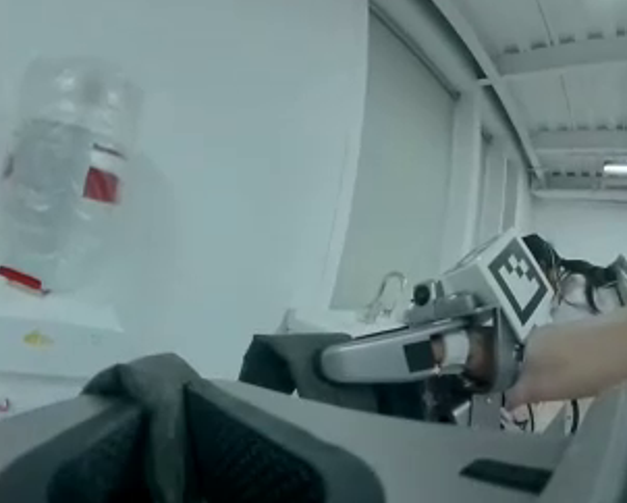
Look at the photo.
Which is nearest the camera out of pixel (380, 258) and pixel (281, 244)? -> Pixel (281, 244)
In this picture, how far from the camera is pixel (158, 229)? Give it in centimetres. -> Approximately 80 centimeters
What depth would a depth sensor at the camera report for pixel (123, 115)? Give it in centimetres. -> Approximately 49 centimeters
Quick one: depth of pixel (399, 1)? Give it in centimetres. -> Approximately 176 centimeters
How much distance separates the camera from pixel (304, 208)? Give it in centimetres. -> Approximately 123 centimeters
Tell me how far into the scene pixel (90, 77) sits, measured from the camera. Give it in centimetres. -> Approximately 40 centimeters
